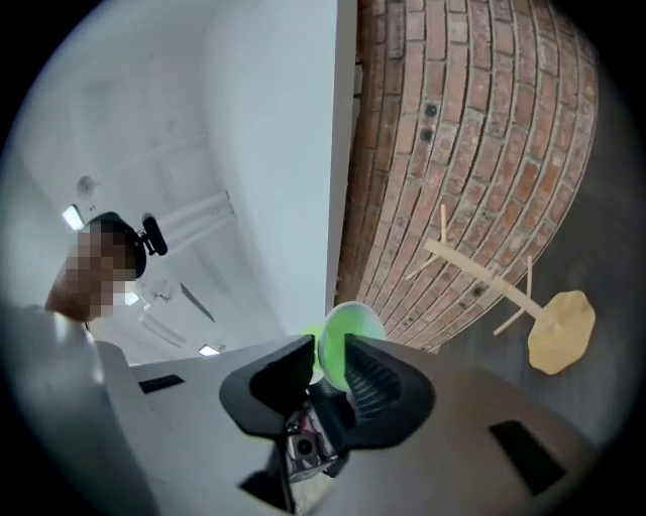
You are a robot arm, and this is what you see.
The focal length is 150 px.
Seen from the camera, the spot at pixel (451, 300) lies at a depth of 49cm.
The distance from the camera to the spot at pixel (237, 179) comes out to 102cm.
Measured point to point, the spot at pixel (237, 179) and the spot at pixel (451, 300) are 152cm apart.
Seen from the camera, the spot at pixel (417, 239) lies at a depth of 50cm.
The scene depth at the spot at pixel (202, 224) is 133cm.
